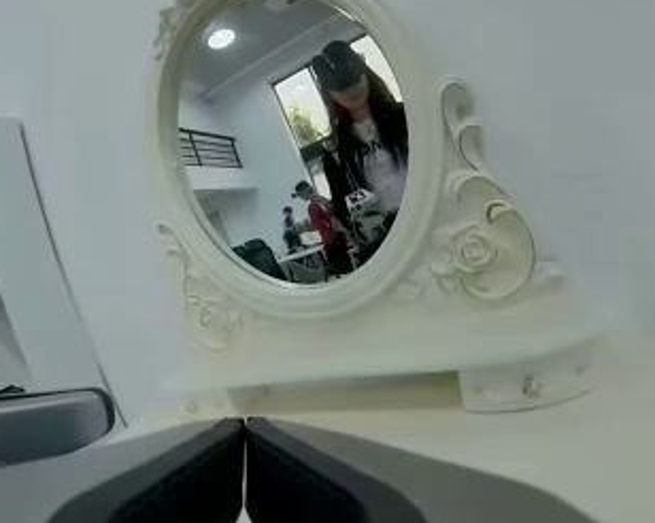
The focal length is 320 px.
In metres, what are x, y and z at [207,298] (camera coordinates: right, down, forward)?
(-0.234, 0.075, 0.596)

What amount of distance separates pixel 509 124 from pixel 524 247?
15.9 cm

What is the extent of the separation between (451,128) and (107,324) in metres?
0.925

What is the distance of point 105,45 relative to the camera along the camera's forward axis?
21.33 inches

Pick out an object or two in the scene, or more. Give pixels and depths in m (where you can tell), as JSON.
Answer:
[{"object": "small knobbed shelf", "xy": [522, 385], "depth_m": 0.353}, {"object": "oval mirror", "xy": [311, 156]}]

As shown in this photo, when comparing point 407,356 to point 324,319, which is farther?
point 324,319

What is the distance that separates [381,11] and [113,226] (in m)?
0.707

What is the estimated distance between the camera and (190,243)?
1.884 feet

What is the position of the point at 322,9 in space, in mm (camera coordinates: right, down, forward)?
(10, -372, 409)

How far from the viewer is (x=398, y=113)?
0.434m

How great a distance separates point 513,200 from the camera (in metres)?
0.410

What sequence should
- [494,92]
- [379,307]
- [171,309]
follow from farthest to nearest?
[171,309]
[379,307]
[494,92]

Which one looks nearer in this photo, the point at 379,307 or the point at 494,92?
the point at 494,92

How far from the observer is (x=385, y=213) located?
478 millimetres

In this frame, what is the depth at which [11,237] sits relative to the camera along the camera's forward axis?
0.672m

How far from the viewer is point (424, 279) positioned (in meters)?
0.467

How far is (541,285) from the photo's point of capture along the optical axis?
1.366 feet

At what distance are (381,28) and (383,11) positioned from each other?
0.026 metres
